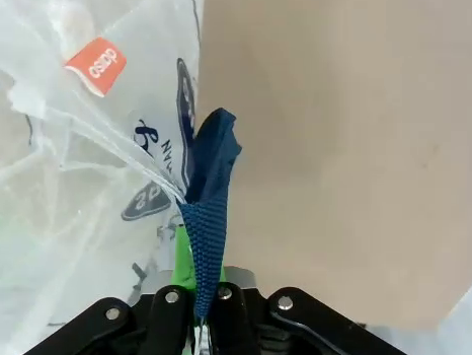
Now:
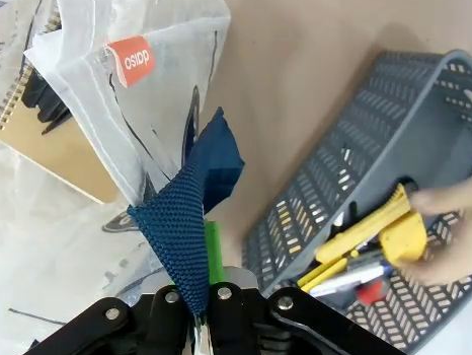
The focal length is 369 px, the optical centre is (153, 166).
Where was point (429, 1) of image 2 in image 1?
out of view
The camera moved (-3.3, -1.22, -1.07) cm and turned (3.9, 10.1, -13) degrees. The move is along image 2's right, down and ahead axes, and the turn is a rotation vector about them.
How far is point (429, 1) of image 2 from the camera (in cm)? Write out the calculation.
Same point in image 1: out of view, so can't triangulate
Depth ≈ 28.7 cm
